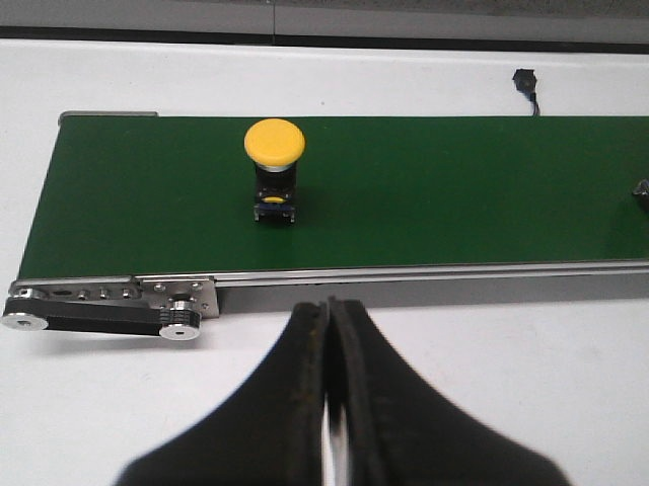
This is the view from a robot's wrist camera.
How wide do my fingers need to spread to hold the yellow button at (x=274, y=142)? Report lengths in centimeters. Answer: 3.6 cm
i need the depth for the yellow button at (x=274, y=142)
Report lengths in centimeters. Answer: 29.8 cm
